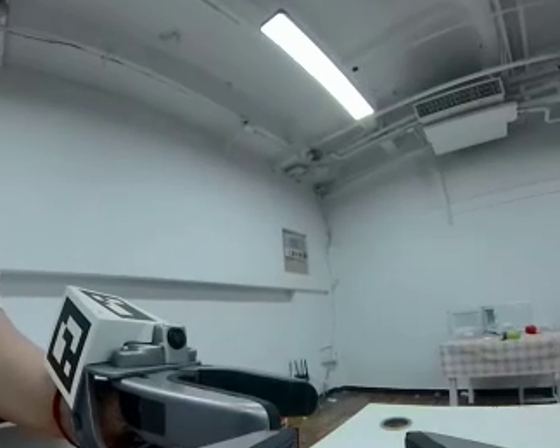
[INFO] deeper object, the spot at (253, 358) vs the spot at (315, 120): The spot at (315, 120)
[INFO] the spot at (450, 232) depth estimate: 2.49 m
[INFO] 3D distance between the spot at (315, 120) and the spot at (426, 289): 2.27 m
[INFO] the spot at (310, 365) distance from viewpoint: 2.78 m
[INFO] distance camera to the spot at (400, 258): 2.84 m
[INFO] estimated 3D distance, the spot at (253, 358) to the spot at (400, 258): 2.01 m
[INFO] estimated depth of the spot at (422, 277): 2.58 m
